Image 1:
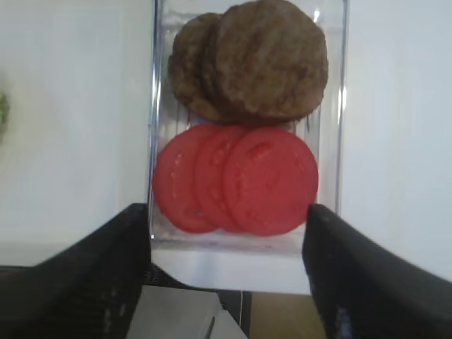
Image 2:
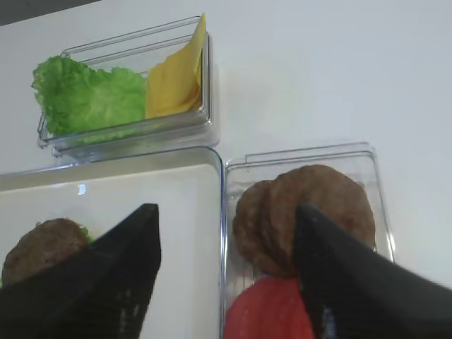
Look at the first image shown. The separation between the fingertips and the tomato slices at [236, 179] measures 5.1 inches.
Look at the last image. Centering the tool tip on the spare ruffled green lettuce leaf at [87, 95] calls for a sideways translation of 6.8 inches left.
